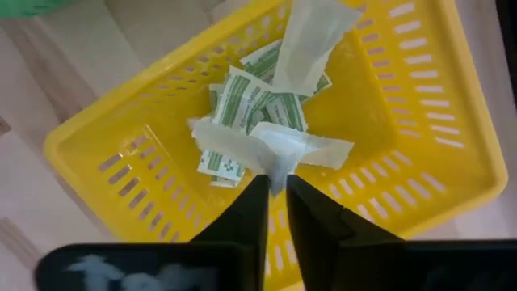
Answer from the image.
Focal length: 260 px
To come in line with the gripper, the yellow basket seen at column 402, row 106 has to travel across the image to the left.
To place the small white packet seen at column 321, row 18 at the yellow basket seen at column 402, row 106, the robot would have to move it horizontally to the right in the image.
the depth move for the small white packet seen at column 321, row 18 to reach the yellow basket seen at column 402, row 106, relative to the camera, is farther
